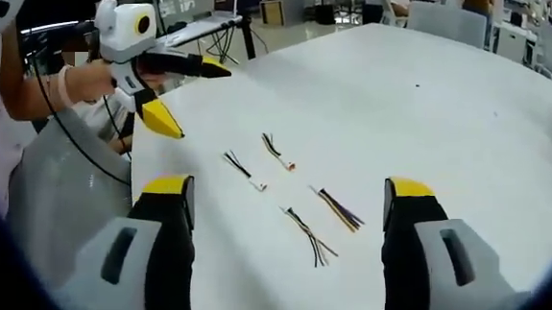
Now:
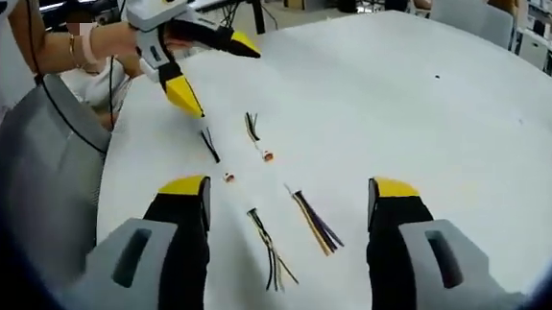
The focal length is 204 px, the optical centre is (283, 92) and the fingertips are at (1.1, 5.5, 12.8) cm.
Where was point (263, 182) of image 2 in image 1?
[291, 187]
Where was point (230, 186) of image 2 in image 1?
[265, 194]
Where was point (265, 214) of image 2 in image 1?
[299, 211]
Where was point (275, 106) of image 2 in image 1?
[285, 124]
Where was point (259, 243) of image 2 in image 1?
[301, 233]
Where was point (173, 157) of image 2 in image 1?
[204, 177]
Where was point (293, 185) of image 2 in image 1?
[317, 186]
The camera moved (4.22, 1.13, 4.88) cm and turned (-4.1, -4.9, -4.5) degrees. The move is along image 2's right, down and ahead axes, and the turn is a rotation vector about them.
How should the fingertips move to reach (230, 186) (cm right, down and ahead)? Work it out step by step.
Match in image 1: (265, 194)
Lens distortion: significant, but it mostly cancels in the depth
Without the rotation = (265, 194) rotated by (4.1, 4.9, 4.5) degrees = (276, 175)
Shift in x = 276 - 230 = 46 px
Pixels from centre = 276 - 283 = -7 px
Depth = (focal length · move right - pixels from centre · move ahead) / shift = (204 · 4.22 - (-7) · 4.88) / 46 = (860.88 - (-34.16)) / 46 = 895.04 / 46 = 19.5 cm
Right of the camera ≈ -5.6 cm
Down from the camera ≈ 10.0 cm
Offset = (right, down, depth) - fingertips = (-5.6, 10.0, 19.5) - (1.1, 5.5, 12.8) = (-6.7, 4.5, 6.7) cm
If I closed now, would that point be between the fingertips? no
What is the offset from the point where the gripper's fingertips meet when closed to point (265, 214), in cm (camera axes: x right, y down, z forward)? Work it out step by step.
Match in image 1: (299, 211)
Lens distortion: too large to triangulate
Estimated depth ≈ 15.8 cm
Right of the camera ≈ -1.6 cm
Down from the camera ≈ 10.9 cm
Offset = (right, down, depth) - fingertips = (-1.6, 10.9, 15.8) - (1.1, 5.5, 12.8) = (-2.7, 5.4, 3.0) cm
If I closed now, would that point be between the fingertips? no
